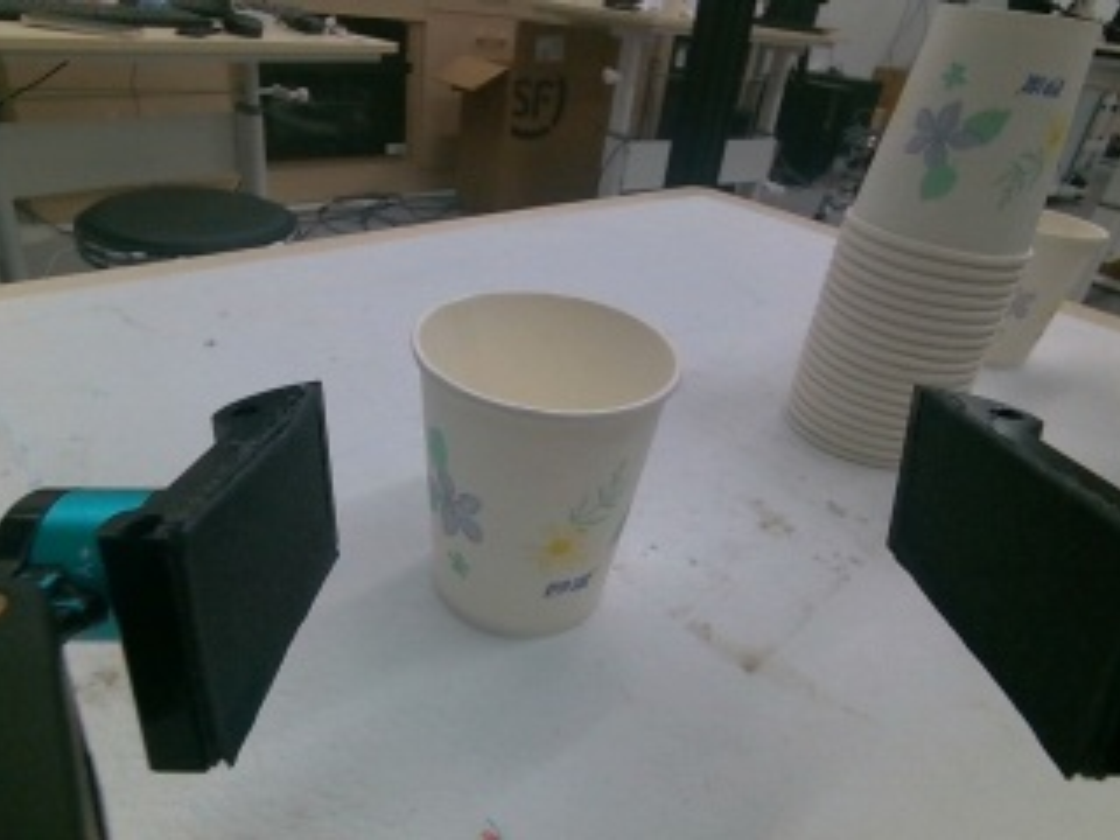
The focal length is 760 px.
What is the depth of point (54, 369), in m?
0.32
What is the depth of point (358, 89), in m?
2.62
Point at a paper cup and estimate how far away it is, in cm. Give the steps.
Position in the image: (960, 176)
Edge pixels: (902, 97), (1062, 150)
Span in pixels = sqrt((1062 - 902)^2 + (150 - 97)^2) = 169 px
Actual span ≈ 5.8 cm
Distance = focal length * actual span / span in pixels = 760 * 5.8 / 169 = 26.1 cm
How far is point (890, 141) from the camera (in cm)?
28.9
